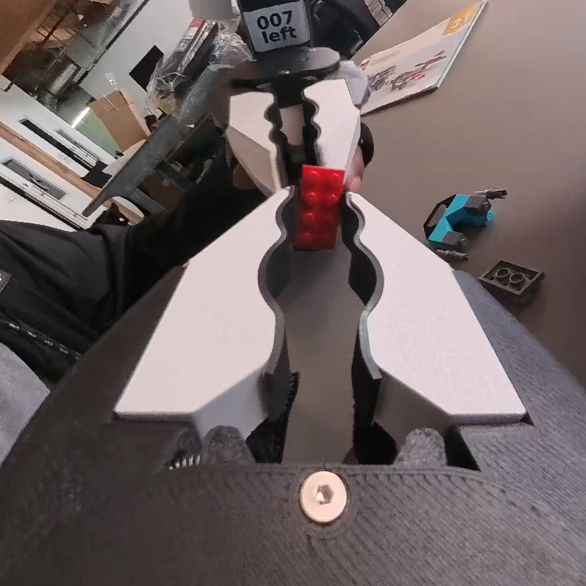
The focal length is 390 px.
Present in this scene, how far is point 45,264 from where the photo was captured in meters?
0.384

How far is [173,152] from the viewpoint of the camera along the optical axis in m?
2.375

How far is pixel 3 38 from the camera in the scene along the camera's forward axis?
418.3cm

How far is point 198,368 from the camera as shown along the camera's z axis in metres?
0.075

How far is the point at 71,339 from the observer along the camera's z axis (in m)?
0.366

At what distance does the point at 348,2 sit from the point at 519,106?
123.6 centimetres

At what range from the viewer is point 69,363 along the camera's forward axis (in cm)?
35.0

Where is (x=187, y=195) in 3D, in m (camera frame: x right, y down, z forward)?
(-0.101, -0.098, 0.379)

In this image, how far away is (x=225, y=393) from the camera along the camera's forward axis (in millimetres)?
71

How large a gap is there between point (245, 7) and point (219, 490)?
26.1 cm

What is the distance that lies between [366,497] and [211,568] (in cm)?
2.0

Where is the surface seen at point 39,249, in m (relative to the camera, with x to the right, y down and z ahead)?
(-0.236, -0.046, 0.387)

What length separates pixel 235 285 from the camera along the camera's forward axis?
0.092 meters

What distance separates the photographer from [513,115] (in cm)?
22.7

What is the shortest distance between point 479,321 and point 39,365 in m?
0.347

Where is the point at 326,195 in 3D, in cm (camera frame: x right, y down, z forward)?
(1.3, -3.7, 14.0)
